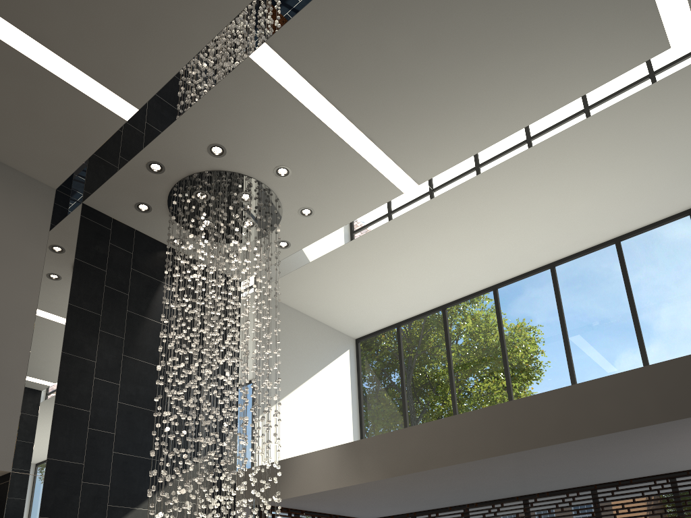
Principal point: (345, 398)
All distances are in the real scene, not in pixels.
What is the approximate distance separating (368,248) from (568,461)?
12.2ft

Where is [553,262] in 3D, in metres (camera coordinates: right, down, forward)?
(2.89, -1.90, 8.10)

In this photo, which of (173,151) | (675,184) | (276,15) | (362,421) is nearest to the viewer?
(276,15)

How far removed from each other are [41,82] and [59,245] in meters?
1.65

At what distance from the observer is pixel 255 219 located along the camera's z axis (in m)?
6.96

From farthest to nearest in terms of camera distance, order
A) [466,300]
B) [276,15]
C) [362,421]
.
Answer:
[362,421] → [466,300] → [276,15]

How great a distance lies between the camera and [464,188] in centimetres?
659

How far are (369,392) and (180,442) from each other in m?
4.62

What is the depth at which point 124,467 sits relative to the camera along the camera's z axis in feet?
20.2

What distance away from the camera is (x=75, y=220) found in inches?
254

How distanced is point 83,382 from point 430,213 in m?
4.38

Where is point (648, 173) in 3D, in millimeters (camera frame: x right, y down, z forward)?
(3377, -2507, 6478)

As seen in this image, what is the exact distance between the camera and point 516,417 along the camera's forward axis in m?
5.42

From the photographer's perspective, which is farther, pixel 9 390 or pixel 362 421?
pixel 362 421

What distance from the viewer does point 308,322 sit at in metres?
9.25

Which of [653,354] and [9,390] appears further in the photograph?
[653,354]

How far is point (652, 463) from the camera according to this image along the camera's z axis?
599 centimetres

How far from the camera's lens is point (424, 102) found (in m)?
5.44

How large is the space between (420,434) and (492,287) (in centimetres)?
356

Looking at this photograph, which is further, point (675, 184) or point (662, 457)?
point (675, 184)

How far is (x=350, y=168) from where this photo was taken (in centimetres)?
623

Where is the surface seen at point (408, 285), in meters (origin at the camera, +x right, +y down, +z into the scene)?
(0.93, -1.66, 8.55)

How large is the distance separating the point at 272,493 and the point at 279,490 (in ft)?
0.36
